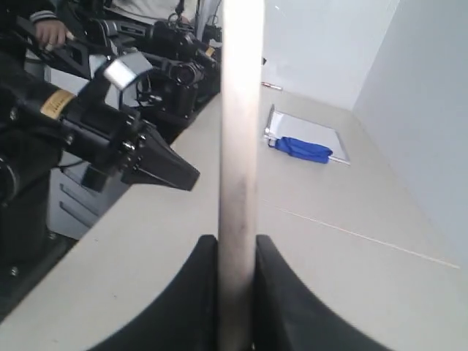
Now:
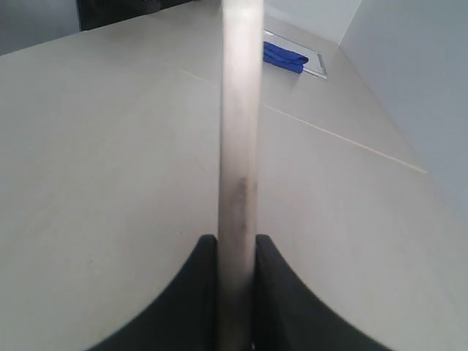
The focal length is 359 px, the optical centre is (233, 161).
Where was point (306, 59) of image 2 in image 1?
[331, 151]
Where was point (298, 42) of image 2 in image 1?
[315, 120]
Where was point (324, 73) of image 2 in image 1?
[346, 158]
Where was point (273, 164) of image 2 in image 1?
[330, 295]
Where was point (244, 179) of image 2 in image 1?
moved
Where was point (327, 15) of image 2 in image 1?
[337, 86]
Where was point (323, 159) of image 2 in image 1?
[370, 276]
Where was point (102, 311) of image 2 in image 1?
out of view
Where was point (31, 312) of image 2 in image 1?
out of view
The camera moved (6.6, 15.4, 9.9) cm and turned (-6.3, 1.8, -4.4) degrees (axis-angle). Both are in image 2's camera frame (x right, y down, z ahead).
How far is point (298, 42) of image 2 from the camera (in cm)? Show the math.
Same point in image 1: (315, 120)
Lens distortion: small
Corrected for the turn = (315, 120) rotated by (6.3, -1.8, 4.4) degrees = (309, 86)
Shift in y = 86 − 42 = 44 px
Pixels from centre = 86 − 161 = -75 px
Depth = (focal length × move down − pixels from centre × move ahead) ÷ shift = (359 × 15.4 − (-75) × 9.9) ÷ 44 = (5528.6 − (-742.5)) ÷ 44 = 6271.1 ÷ 44 = 142.5 cm
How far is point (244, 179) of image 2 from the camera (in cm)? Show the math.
Same point in image 1: it moved, so can't triangulate
Estimated depth ≈ 8.8 cm
